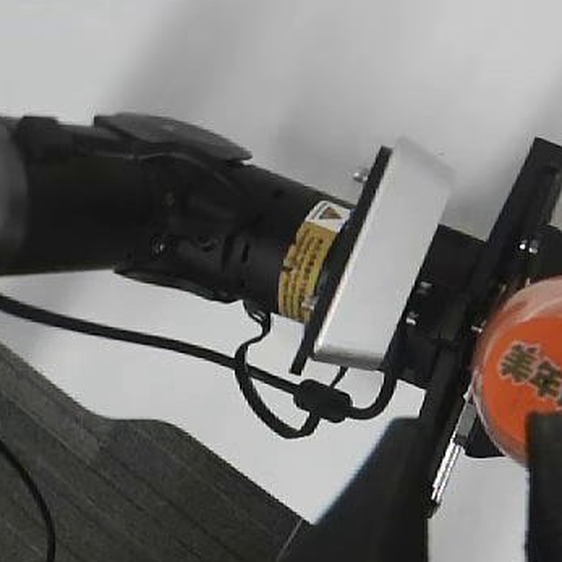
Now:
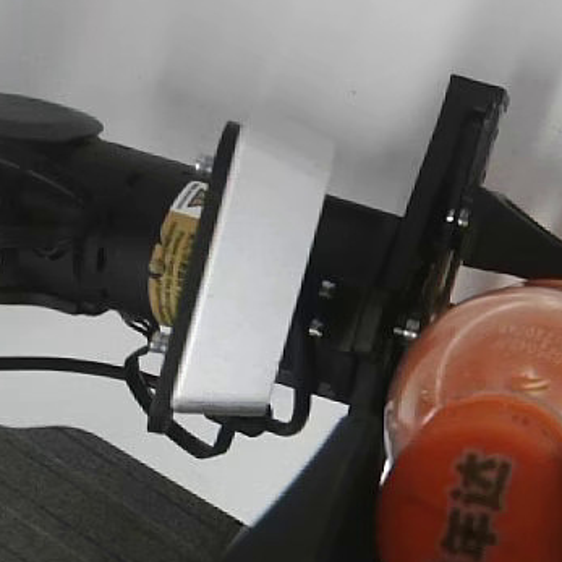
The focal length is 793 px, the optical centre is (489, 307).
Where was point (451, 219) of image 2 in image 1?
[523, 247]
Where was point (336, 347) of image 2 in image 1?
[426, 335]
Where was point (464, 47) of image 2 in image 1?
[537, 123]
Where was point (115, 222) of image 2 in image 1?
[261, 225]
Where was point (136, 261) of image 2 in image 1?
[272, 258]
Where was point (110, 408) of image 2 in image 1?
[198, 401]
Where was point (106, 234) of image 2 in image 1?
[252, 233]
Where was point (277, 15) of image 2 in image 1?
[386, 85]
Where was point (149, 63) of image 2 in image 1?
[274, 115]
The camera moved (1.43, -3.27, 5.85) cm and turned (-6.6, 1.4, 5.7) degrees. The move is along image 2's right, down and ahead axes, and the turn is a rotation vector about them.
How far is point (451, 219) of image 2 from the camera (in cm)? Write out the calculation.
Match in image 1: (523, 247)
Lens distortion: small
Corrected for the turn = (523, 247) rotated by (6.6, -1.4, -5.7) degrees = (493, 152)
Parallax in y = 152 − 219 = -67 px
Pixels from centre = 152 − 307 = -155 px
Depth = (focal length × move down − pixels from centre × move ahead) ÷ parallax = (793 × (-3.27) − (-155) × 5.85) ÷ (-67) = (-2593.11 − (-906.75)) ÷ (-67) = -1686.36 ÷ (-67) = 25.2 cm
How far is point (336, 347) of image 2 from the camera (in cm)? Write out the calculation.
Match in image 1: (426, 335)
Lens distortion: small
Corrected for the turn = (426, 335) rotated by (6.6, -1.4, -5.7) degrees = (405, 251)
Parallax in y = 251 − 347 = -96 px
Pixels from centre = 251 − 307 = -56 px
Depth = (focal length × move down − pixels from centre × move ahead) ÷ parallax = (793 × (-3.27) − (-56) × 5.85) ÷ (-96) = (-2593.11 − (-327.6)) ÷ (-96) = -2265.51 ÷ (-96) = 23.6 cm
